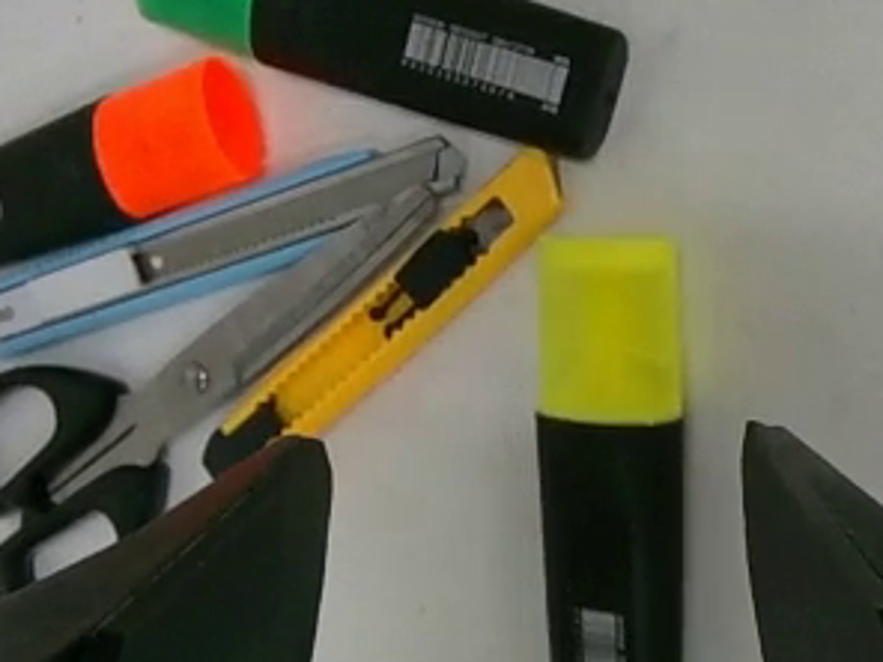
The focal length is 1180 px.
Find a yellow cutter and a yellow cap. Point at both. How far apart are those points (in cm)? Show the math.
Yellow cutter: at (472, 248), depth ≈ 22.4 cm
Yellow cap: at (613, 296), depth ≈ 20.3 cm
Offset in the image plane ≈ 2.7 cm
Depth offset = 22.4 - 20.3 = 2.1 cm
Total distance = √(offset in the image plane² + depth offset²) = √(2.7² + 2.1²) = 3.4 cm
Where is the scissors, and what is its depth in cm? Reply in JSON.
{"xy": [102, 460], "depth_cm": 27.1}
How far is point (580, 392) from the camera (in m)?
0.20
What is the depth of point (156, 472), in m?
0.27
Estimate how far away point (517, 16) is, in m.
0.21
